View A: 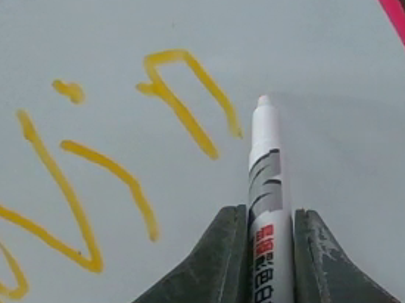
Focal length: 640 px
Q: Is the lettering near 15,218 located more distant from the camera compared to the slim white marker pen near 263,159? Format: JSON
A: {"value": true}
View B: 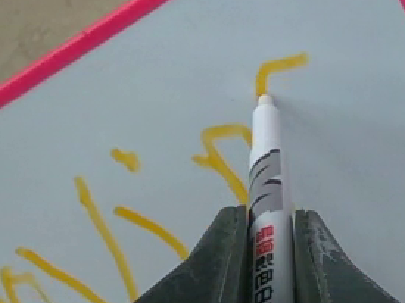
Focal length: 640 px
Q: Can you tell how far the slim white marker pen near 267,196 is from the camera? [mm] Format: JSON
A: {"value_mm": 140}
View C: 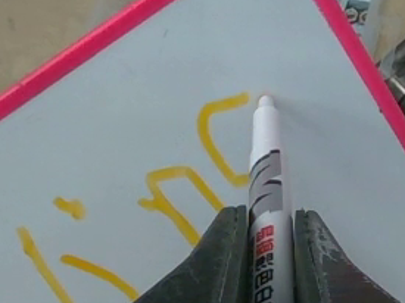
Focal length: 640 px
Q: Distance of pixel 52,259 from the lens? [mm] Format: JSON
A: {"value_mm": 196}
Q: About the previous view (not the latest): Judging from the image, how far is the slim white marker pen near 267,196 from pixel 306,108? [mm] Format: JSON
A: {"value_mm": 52}
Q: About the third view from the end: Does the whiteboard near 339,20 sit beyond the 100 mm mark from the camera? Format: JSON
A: {"value": true}
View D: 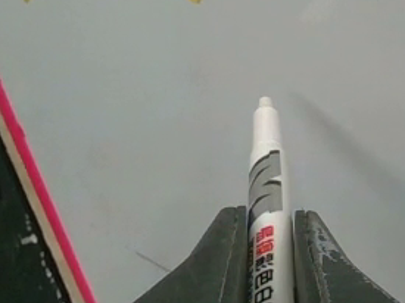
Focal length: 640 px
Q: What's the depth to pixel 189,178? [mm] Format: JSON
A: {"value_mm": 268}
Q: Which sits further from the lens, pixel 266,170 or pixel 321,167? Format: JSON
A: {"value": "pixel 321,167"}
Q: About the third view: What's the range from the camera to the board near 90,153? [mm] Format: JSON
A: {"value_mm": 185}
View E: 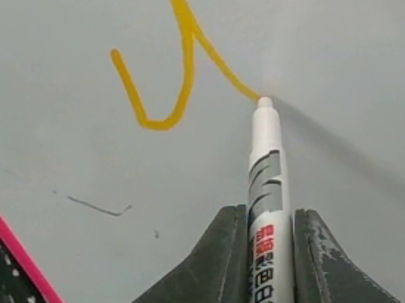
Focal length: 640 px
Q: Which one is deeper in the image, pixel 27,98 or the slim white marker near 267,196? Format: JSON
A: {"value": "pixel 27,98"}
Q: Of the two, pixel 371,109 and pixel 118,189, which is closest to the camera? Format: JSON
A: {"value": "pixel 371,109"}
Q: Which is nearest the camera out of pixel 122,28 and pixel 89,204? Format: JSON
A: {"value": "pixel 122,28"}
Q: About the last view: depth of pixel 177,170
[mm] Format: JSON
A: {"value_mm": 228}
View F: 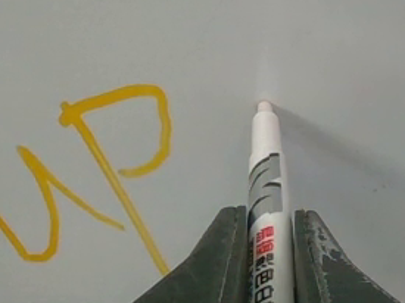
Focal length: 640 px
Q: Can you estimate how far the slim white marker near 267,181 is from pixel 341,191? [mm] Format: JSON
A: {"value_mm": 74}
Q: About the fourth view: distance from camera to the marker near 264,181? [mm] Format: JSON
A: {"value_mm": 144}
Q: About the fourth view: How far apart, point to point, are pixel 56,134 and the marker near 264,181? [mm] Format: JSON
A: {"value_mm": 149}
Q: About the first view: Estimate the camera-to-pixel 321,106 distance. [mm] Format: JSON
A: {"value_mm": 203}
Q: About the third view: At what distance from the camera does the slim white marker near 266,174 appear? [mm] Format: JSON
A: {"value_mm": 147}
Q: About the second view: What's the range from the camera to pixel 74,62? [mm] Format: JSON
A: {"value_mm": 182}
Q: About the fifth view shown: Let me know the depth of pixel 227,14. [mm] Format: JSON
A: {"value_mm": 185}
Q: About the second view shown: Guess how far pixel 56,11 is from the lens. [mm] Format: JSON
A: {"value_mm": 541}
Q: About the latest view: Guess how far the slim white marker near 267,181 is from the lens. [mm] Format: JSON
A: {"value_mm": 148}
